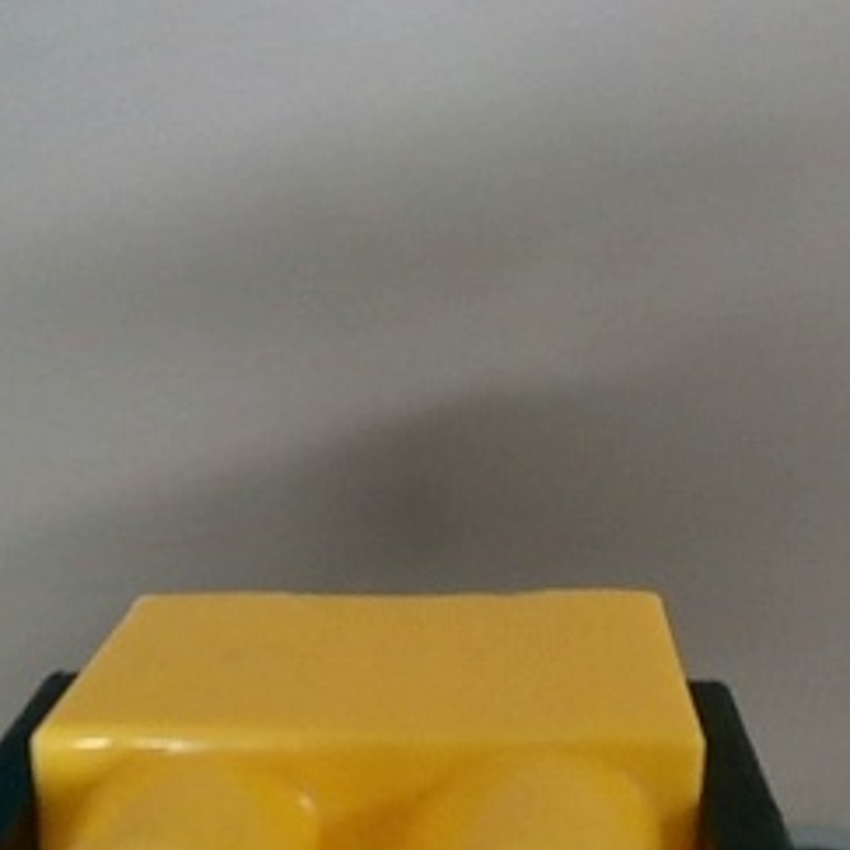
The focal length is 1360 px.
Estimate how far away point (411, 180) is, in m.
0.291
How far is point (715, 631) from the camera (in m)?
0.309
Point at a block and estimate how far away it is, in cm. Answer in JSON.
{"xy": [348, 820], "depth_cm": 12.3}
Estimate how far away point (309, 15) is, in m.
0.285
